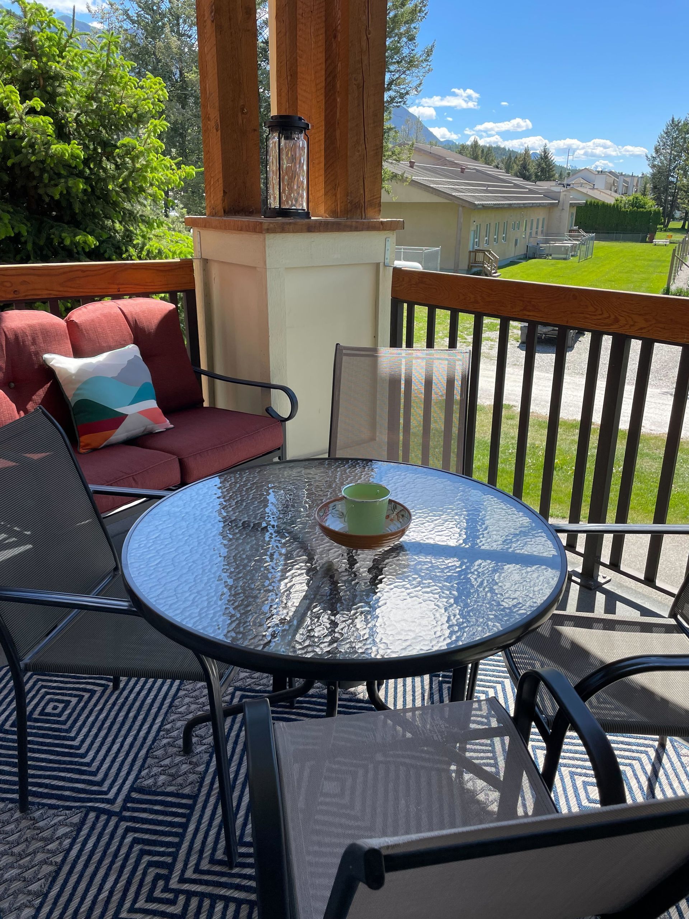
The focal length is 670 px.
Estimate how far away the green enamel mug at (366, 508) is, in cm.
136.4
